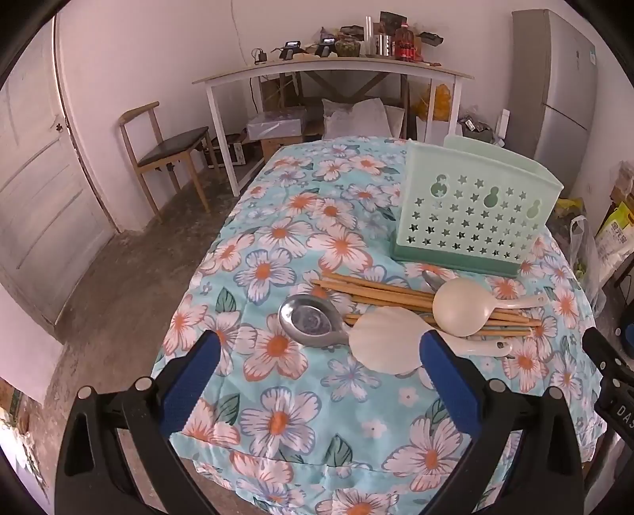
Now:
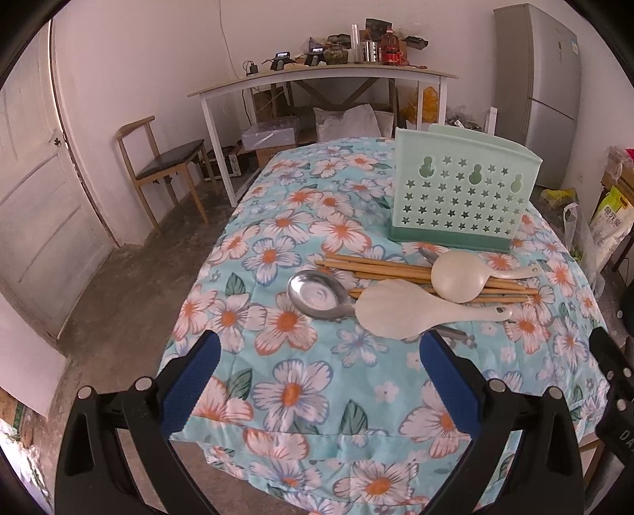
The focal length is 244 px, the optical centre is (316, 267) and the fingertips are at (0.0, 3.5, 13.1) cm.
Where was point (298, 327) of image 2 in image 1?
[289, 352]
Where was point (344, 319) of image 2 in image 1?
[337, 347]
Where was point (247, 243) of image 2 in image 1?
[240, 254]
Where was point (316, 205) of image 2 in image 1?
[316, 214]
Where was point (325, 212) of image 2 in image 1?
[325, 222]
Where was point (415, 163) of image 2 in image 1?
[427, 181]
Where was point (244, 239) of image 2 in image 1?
[238, 249]
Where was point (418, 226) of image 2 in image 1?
[423, 245]
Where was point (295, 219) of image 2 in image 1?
[293, 229]
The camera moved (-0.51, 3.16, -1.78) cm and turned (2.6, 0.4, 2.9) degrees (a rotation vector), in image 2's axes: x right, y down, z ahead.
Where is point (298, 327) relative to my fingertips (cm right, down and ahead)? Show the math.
Match in image 1: (289, 352)
Lens distortion: too large to triangulate
Estimated depth ~ 21.9 cm
Right of the camera = (x - centre x) * depth / focal length = (298 - 316) * 21.9 / 244 = -1.6 cm
Down from the camera = (y - centre y) * depth / focal length = (327 - 267) * 21.9 / 244 = 5.4 cm
Offset = (right, down, depth) - fingertips = (-1.6, 5.4, 21.9) - (0.0, 3.5, 13.1) = (-1.6, 1.9, 8.8) cm
Would closing now pinch that exact spot? no
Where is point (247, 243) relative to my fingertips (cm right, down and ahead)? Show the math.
Match in image 1: (240, 254)
Lens distortion: small
Corrected for the turn = (240, 254) rotated by (-2.6, -0.4, -2.9) degrees = (238, 269)
Disparity in y = 269 - 243 = 26 px
Pixels from centre = 269 - 267 = 2 px
Depth = (focal length * move down - pixels from centre * move ahead) / disparity = (244 * 3.16 - 2 * (-1.78)) / 26 = (771.04 - (-3.56)) / 26 = 774.6 / 26 = 29.8 cm
Right of the camera ~ -8.7 cm
Down from the camera ~ -2.9 cm
Offset = (right, down, depth) - fingertips = (-8.7, -2.9, 29.8) - (0.0, 3.5, 13.1) = (-8.7, -6.4, 16.7) cm
Would closing now pinch that exact spot? no
